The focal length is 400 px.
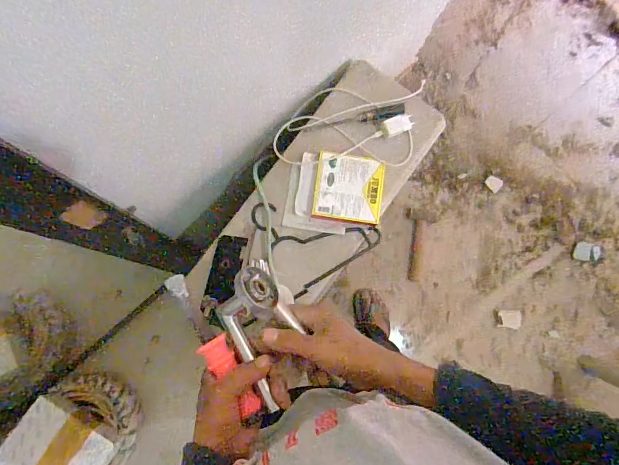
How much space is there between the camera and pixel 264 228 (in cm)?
79.1

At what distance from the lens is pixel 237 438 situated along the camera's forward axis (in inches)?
15.60

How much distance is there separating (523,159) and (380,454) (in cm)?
133.3

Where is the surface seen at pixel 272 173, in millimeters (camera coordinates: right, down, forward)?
(-76, -119, 821)

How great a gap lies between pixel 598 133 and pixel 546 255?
0.469 m

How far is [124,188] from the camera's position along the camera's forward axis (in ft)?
2.562

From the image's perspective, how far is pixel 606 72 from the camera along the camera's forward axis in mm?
1463

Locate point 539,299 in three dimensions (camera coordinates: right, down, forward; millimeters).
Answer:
(735, 215, 1301)

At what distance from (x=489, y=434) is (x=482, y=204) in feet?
3.467

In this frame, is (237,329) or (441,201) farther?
(441,201)

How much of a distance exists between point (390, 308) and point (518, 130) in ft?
2.456

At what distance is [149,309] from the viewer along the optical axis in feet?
4.005

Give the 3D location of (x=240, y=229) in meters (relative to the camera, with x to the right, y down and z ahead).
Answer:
(-0.136, -0.005, 0.786)

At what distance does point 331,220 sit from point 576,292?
0.967 meters

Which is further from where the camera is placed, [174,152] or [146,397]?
[146,397]

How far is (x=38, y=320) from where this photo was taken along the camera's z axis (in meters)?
1.054

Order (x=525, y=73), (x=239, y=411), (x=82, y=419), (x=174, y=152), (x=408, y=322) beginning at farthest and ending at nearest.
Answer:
1. (x=525, y=73)
2. (x=408, y=322)
3. (x=82, y=419)
4. (x=174, y=152)
5. (x=239, y=411)

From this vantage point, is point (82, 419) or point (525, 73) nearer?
point (82, 419)

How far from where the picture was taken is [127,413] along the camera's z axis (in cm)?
109.3

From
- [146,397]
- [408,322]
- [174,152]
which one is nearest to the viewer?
[174,152]

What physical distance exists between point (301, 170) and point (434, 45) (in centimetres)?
94.1

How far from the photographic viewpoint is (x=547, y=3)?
153.7cm

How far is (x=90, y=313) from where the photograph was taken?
1145mm
